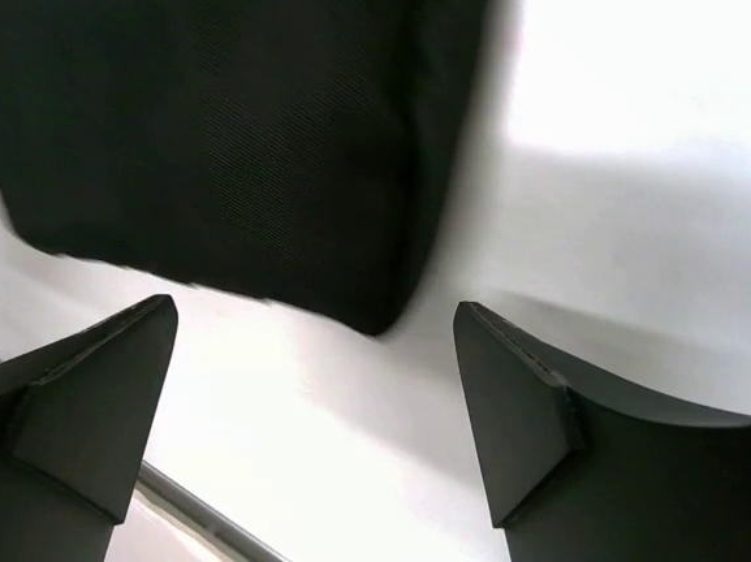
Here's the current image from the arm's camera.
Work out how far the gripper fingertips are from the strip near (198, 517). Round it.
about 27 centimetres
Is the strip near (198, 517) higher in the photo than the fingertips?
no
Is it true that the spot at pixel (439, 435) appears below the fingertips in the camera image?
yes
